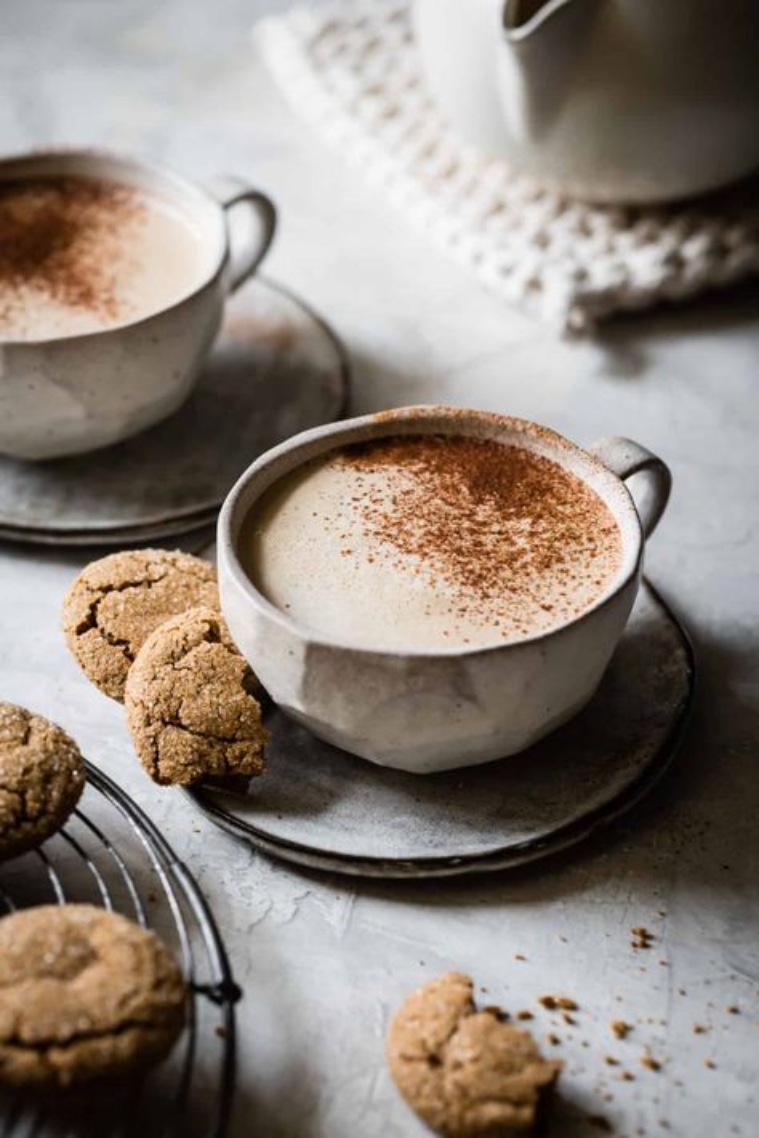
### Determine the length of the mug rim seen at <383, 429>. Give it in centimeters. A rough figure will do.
about 12 cm

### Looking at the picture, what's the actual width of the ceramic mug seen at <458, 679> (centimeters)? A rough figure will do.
about 11 cm

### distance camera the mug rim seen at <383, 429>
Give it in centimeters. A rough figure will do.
about 61 cm

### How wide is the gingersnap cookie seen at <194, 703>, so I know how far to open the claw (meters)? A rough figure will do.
about 0.04 m

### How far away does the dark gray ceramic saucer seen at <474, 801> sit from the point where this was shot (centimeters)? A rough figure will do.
about 56 cm

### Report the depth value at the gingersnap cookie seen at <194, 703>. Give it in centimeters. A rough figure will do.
about 56 cm

